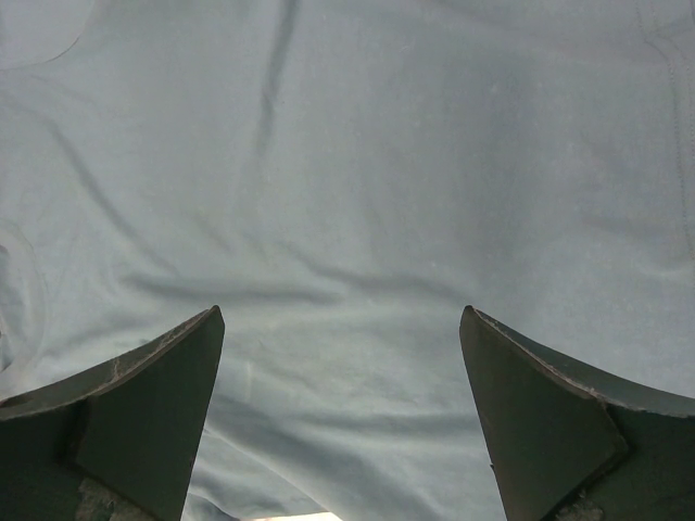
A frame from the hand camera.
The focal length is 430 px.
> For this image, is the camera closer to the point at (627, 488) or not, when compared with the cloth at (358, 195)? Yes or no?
yes
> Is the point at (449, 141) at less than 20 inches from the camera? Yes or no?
yes
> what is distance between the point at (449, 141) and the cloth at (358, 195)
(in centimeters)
7.0 centimeters
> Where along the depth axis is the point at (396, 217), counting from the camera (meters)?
0.289 meters.
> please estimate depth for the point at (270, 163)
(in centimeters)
Somewhere near 32.0 centimeters.
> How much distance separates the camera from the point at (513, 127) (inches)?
The point at (513, 127) sits about 10.2 inches away.
